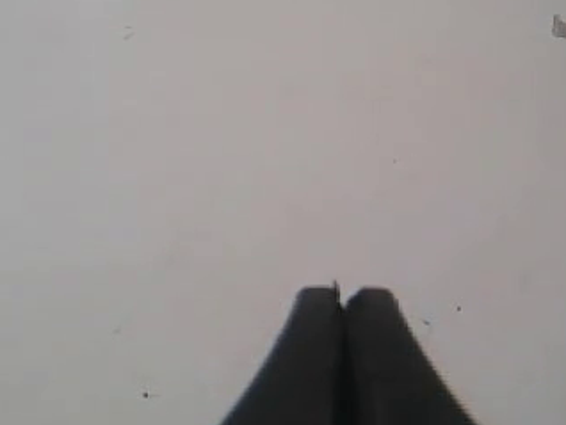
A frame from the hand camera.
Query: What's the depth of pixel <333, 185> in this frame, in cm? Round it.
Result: Somewhere near 38 cm.
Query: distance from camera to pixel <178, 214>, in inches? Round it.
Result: Roughly 14 in.
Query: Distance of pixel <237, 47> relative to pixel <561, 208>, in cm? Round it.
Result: About 19 cm, straight-line.
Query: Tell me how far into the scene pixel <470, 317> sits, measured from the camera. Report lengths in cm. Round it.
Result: About 32 cm.
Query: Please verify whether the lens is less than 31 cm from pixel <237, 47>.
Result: nope
